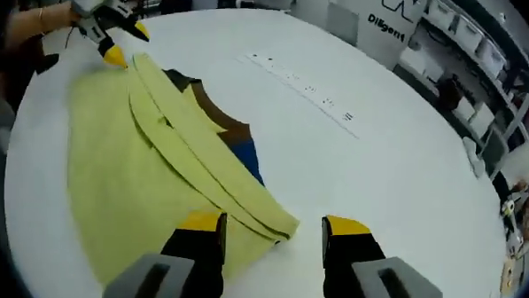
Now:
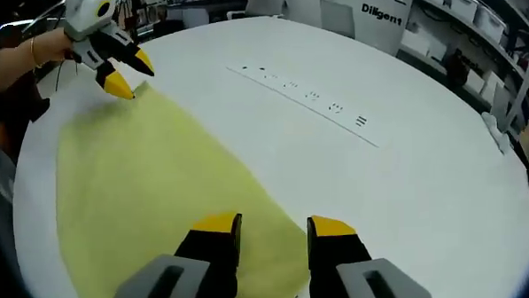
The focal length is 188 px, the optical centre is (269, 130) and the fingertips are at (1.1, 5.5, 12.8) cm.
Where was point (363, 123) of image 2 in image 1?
[350, 119]
